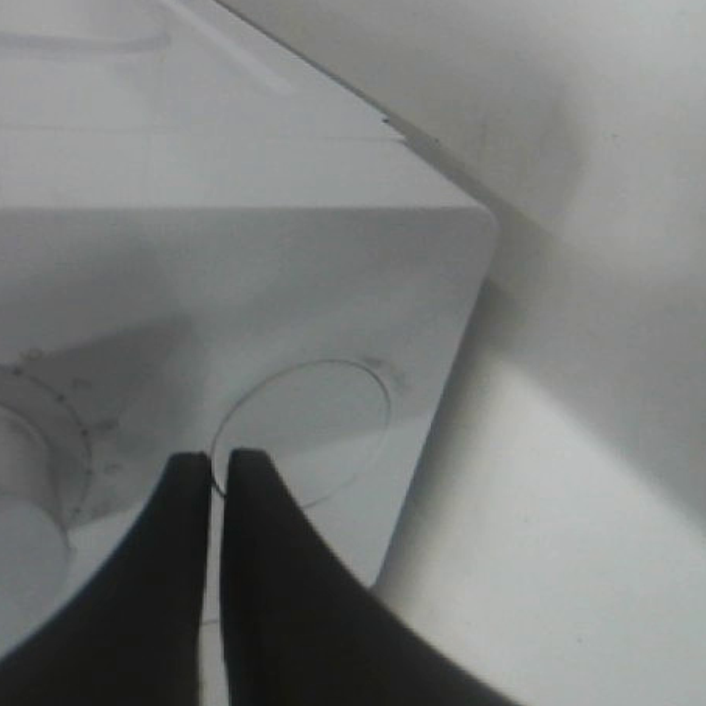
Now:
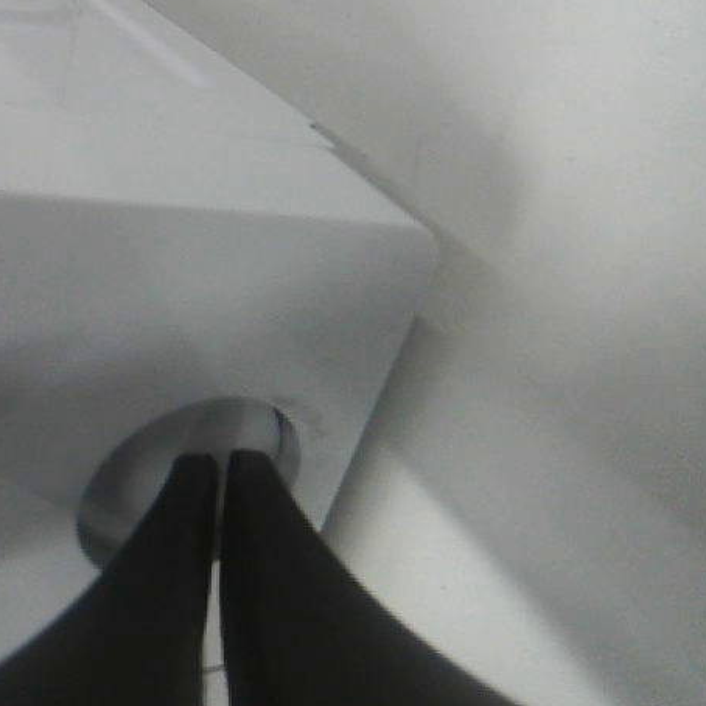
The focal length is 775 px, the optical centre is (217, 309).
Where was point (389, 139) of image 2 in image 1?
[457, 124]
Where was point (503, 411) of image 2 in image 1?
[567, 361]
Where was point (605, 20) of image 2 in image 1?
[641, 16]
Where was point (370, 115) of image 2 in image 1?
[439, 103]
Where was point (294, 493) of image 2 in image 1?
[385, 438]
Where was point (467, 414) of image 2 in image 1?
[536, 365]
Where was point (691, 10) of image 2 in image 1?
out of view
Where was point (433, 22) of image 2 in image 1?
[491, 18]
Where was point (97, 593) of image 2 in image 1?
on the gripper
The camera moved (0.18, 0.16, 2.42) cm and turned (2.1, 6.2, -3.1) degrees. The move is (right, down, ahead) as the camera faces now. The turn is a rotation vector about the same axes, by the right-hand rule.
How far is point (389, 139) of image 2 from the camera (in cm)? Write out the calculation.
Same point in image 1: (457, 124)
Lens distortion: small
With the camera's turn undone = (457, 124) rotated by (-2.1, -6.2, 3.1) degrees = (375, 169)
Shift in y = 169 - 139 = 30 px
Pixels from centre = 169 - 309 = -140 px
Depth = (focal length * move down - pixels from centre * move ahead) / shift = (775 * 0.16 - (-140) * 2.42) / 30 = (124 - (-338.8)) / 30 = 462.8 / 30 = 15.4 cm
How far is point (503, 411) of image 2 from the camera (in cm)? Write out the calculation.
Same point in image 1: (567, 361)
Lens distortion: small
With the camera's turn undone = (567, 361) rotated by (-2.1, -6.2, 3.1) degrees = (468, 403)
Shift in x = 468 - 503 = -35 px
Pixels from centre = 468 - 217 = 251 px
Depth = (focal length * move right - pixels from centre * move ahead) / shift = (775 * 0.18 - 251 * 2.42) / (-35) = (139.5 - 607.42) / (-35) = -467.92 / (-35) = 13.4 cm
